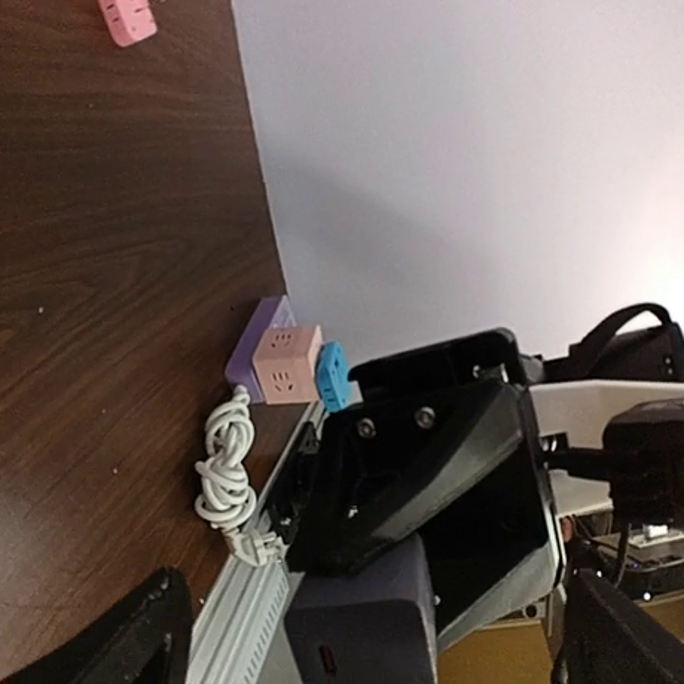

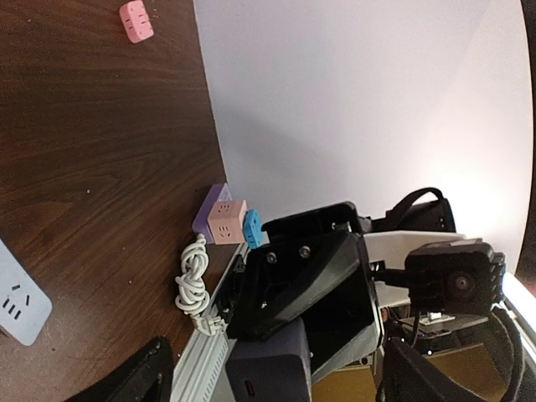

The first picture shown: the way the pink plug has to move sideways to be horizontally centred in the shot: right.
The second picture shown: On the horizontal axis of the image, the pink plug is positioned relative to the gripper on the left.
